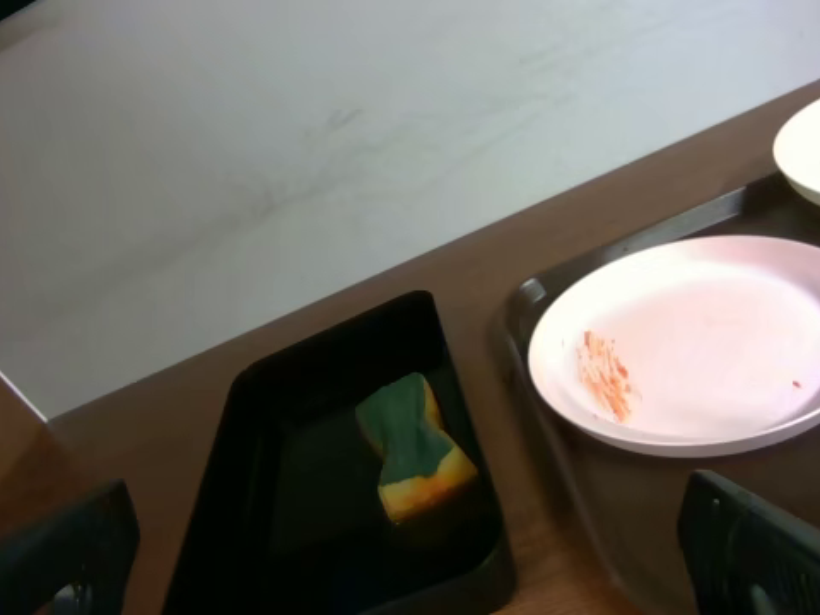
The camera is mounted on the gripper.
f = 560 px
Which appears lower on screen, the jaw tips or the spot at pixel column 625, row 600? the spot at pixel column 625, row 600
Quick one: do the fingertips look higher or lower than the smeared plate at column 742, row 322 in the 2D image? lower
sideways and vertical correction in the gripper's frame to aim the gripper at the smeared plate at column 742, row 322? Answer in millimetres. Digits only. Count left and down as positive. (-201, 83)
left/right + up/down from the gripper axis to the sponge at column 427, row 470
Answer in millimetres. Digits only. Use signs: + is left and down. (-9, 148)
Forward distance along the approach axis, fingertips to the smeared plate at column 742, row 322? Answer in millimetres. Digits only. 229
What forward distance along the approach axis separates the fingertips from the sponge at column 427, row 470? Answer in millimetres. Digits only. 171
